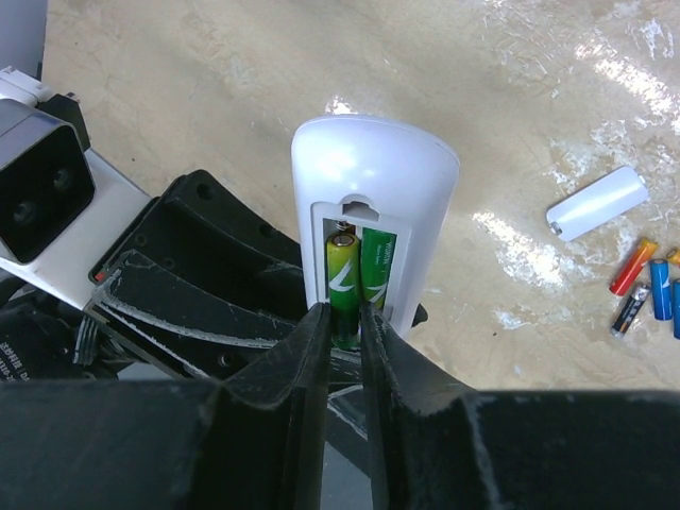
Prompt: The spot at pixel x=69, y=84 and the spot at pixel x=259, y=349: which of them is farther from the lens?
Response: It would be the spot at pixel x=69, y=84.

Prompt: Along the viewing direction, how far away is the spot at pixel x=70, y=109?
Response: It's about 14.9 centimeters away.

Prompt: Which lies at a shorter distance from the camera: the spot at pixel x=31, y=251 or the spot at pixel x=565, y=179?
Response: That's the spot at pixel x=31, y=251.

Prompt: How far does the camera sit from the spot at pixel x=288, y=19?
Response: Somewhere near 32.9 centimeters.

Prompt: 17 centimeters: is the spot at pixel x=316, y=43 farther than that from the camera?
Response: yes

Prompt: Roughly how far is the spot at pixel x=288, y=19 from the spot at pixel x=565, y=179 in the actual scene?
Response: Looks like 24.4 centimeters.

